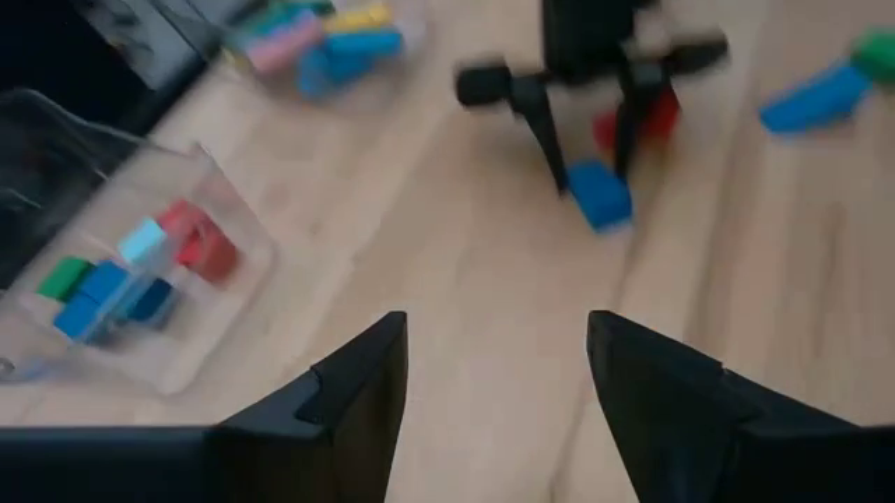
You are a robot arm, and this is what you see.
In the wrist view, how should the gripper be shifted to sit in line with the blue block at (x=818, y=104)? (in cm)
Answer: right by 27.2 and up by 4.8
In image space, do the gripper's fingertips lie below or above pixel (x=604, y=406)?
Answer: above
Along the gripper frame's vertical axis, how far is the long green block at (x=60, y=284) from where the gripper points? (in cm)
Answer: down by 9.3
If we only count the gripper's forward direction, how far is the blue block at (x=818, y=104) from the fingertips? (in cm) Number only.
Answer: 26.9
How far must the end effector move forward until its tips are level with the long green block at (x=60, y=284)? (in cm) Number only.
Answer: 24.2
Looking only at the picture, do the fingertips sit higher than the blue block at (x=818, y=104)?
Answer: no
